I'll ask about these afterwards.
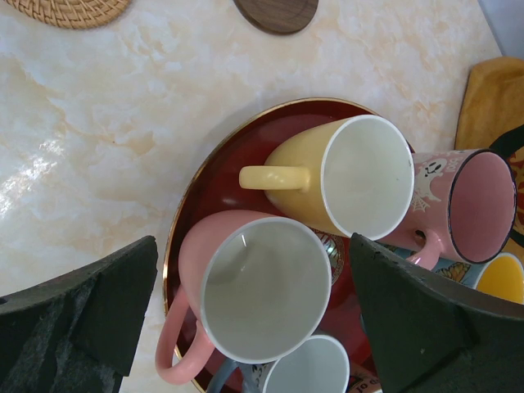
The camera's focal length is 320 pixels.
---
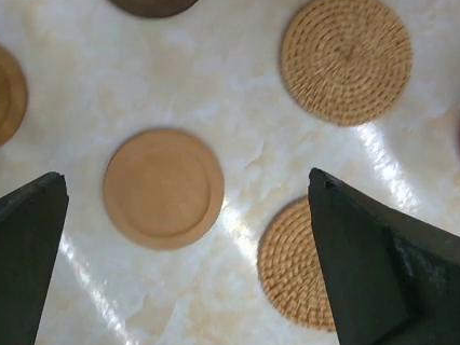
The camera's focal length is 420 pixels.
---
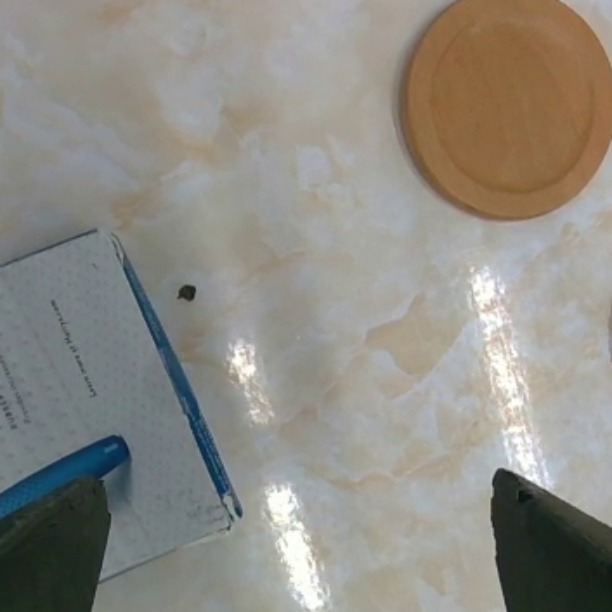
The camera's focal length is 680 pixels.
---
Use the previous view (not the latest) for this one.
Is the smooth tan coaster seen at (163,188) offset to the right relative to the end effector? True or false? false
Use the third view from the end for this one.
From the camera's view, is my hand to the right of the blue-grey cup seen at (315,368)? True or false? false
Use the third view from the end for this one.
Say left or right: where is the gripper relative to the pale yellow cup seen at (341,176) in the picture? left
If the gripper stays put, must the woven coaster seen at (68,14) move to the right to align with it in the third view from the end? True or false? true
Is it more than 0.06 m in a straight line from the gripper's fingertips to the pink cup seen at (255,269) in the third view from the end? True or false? true
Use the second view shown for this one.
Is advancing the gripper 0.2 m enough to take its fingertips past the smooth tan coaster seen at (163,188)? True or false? true
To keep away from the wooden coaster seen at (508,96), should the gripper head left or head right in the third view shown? left
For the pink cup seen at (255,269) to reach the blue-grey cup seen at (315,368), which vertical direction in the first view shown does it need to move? down
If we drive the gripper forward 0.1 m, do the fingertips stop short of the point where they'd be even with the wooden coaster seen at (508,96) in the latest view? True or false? true
